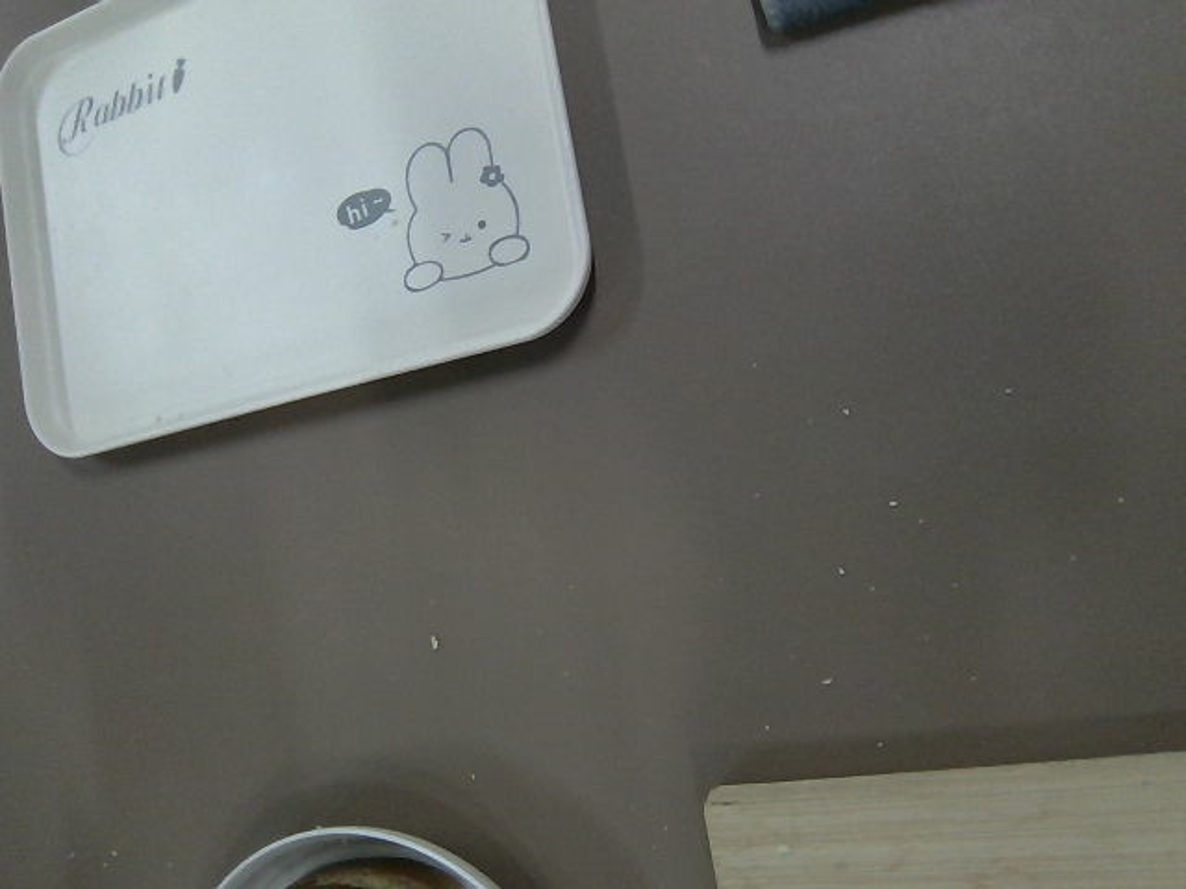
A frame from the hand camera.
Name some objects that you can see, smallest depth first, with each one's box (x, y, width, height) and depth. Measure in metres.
1. wooden cutting board: [706, 754, 480, 135], 0.276 m
2. white bowl: [219, 828, 279, 61], 0.384 m
3. white rabbit tray: [0, 0, 589, 456], 0.433 m

